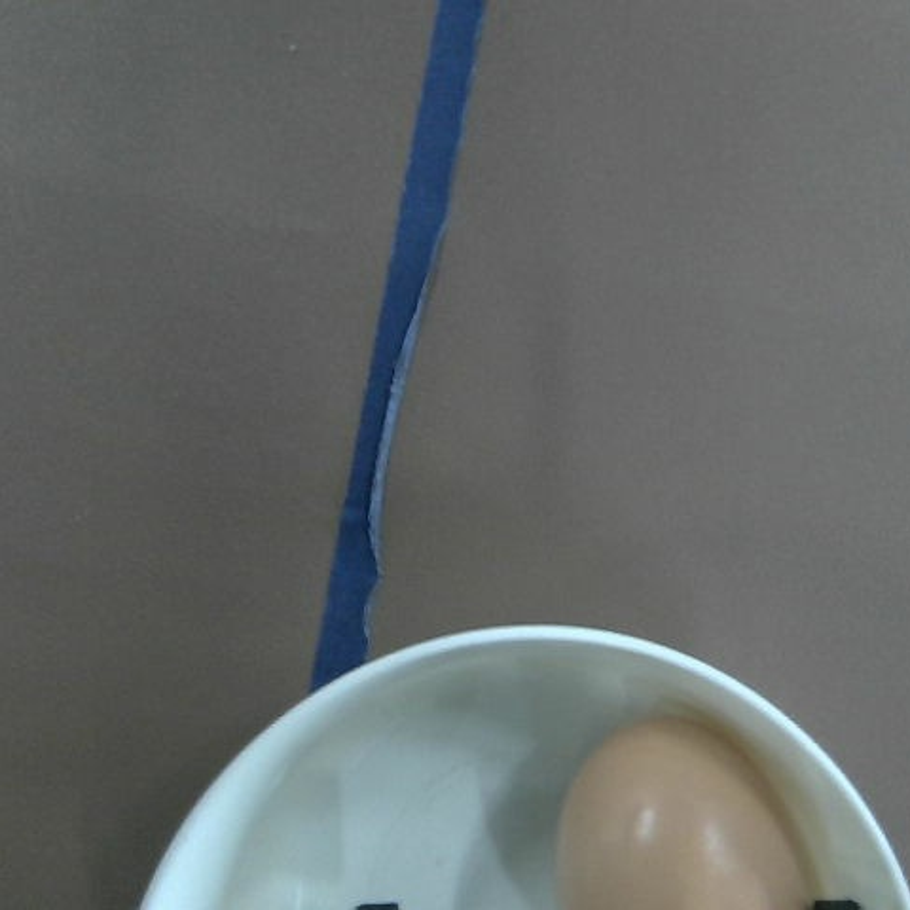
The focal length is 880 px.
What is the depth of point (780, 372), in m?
0.18
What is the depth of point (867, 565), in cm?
18.4
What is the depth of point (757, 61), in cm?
18.8
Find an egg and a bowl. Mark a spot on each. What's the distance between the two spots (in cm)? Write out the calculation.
Egg: at (670, 823), depth ≈ 15.0 cm
Bowl: at (410, 787), depth ≈ 17.0 cm
Difference in the image plane ≈ 4.7 cm
Depth difference = 17.0 − 15.0 = 2.0 cm
Straight-line distance = √(difference in the image plane² + depth difference²) = √(4.7² + 2.0²) = 5.1 cm
